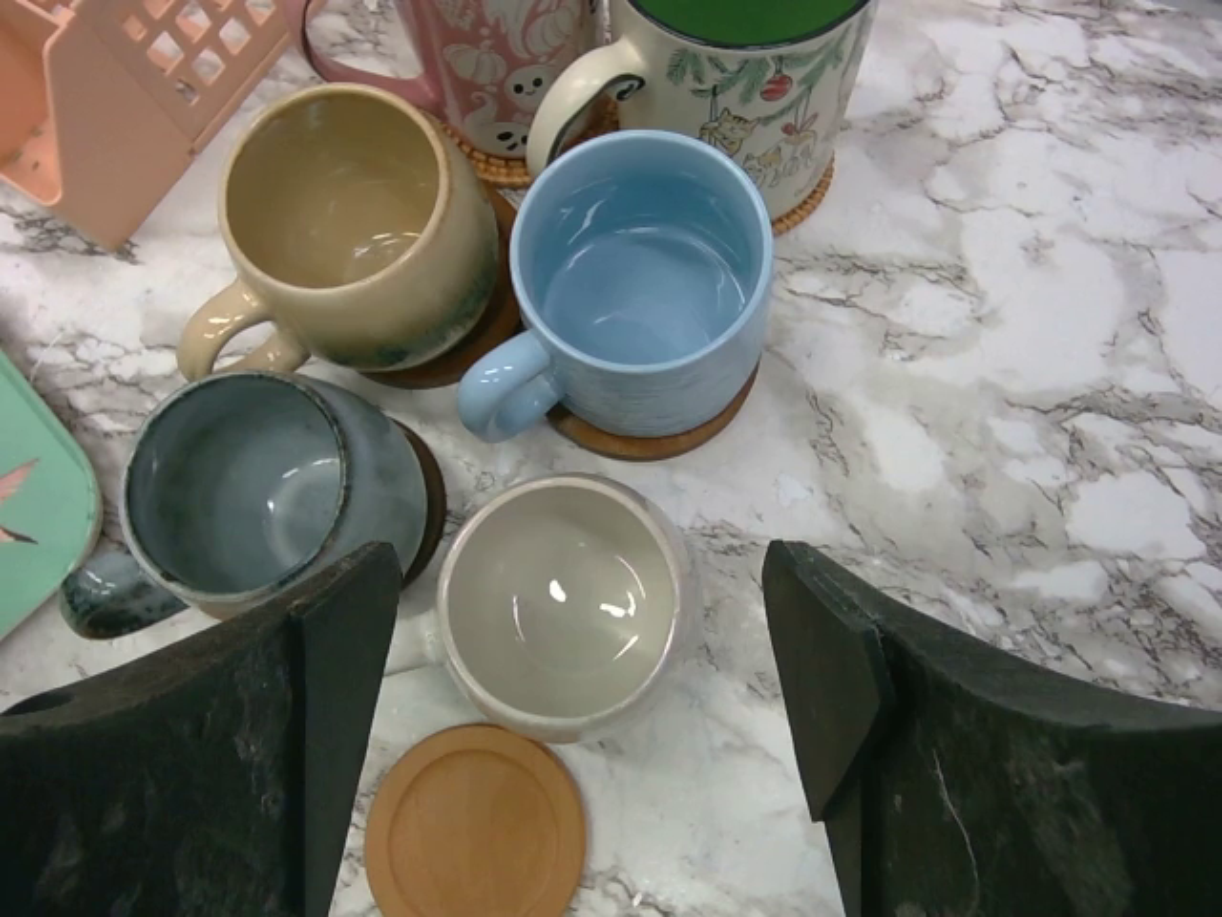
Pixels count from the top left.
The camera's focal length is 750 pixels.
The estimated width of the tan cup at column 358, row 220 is 9.8 centimeters.
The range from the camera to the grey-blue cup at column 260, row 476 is 31.5 centimeters.
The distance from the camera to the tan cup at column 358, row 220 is 33.2 centimeters.
